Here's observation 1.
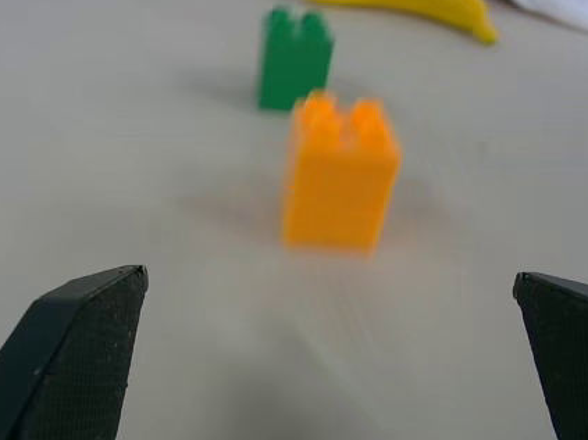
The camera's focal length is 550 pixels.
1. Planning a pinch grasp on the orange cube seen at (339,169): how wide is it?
About 3.6 centimetres
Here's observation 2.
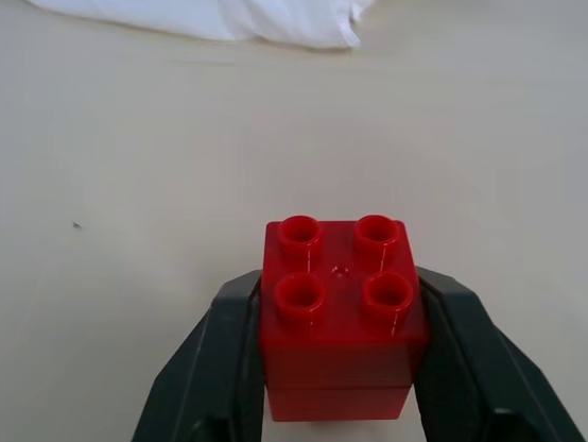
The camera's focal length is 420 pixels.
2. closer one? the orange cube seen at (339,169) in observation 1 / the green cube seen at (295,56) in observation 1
The orange cube
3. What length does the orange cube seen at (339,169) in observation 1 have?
About 5.2 centimetres
